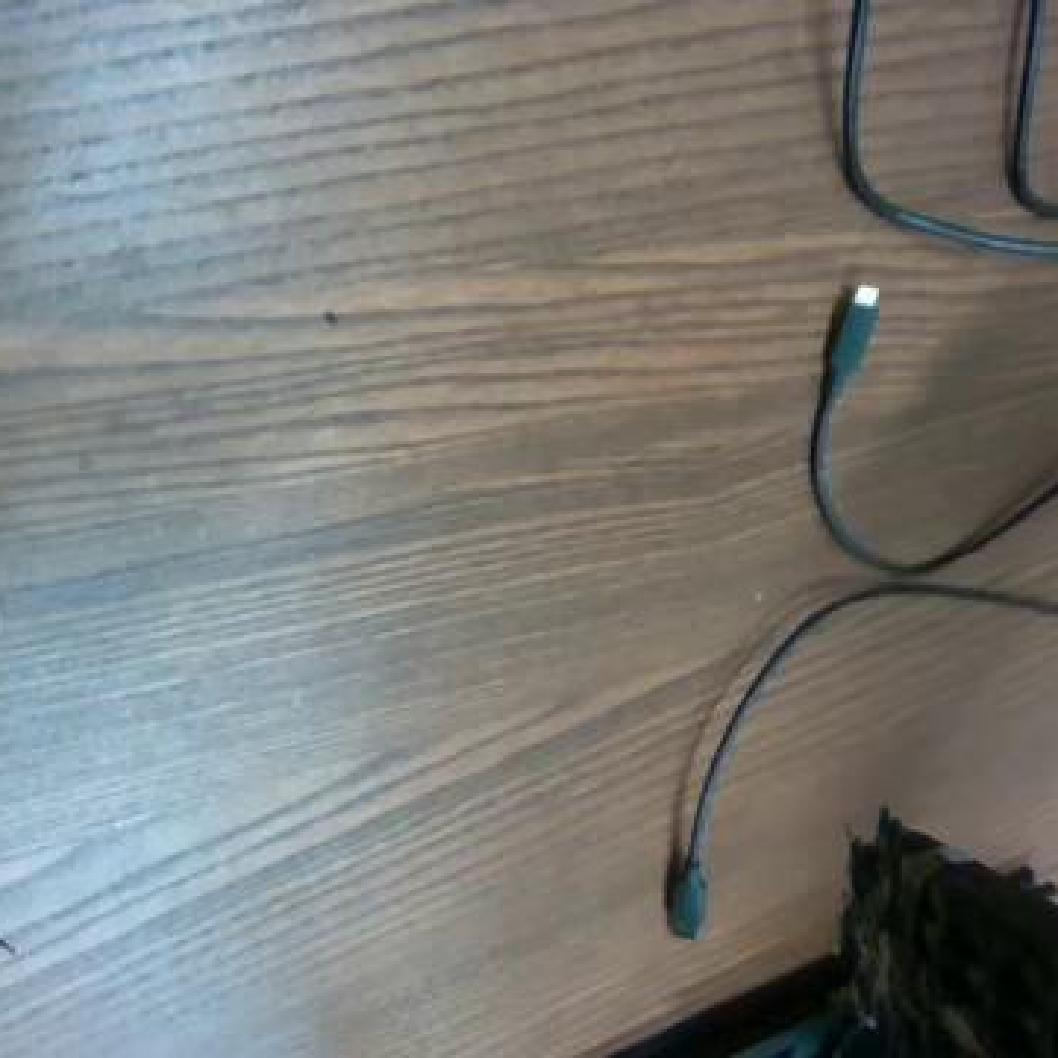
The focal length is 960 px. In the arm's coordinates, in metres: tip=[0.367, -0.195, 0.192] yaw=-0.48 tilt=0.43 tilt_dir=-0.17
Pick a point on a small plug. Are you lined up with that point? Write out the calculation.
Small plug: at (692, 891)
Where the gripper would land: (124, 435)
Error right in the image ≈ 0.228 m
Error up in the image ≈ -0.228 m
Image right, in the arm's axes = (cos(yaw), sin(yaw)) = (cos(-0.48), sin(-0.48)) = (0.887, -0.462)
Image up, in the arm's axes = (-sin(yaw), cos(yaw)) = (0.462, 0.887)
Move = error right × image right + error up × image up = 0.228 × (0.887, -0.462) + (-0.228) × (0.462, 0.887) = (0.097, -0.308) m
Target = tip + move = (0.367, -0.195) + (0.097, -0.308) = (0.464, -0.503) m
Distance to move = √(0.097² + (-0.308)²) = 0.323 m
Lined up (within 0.02 m)? 0.323 ≥ 0.02, so no
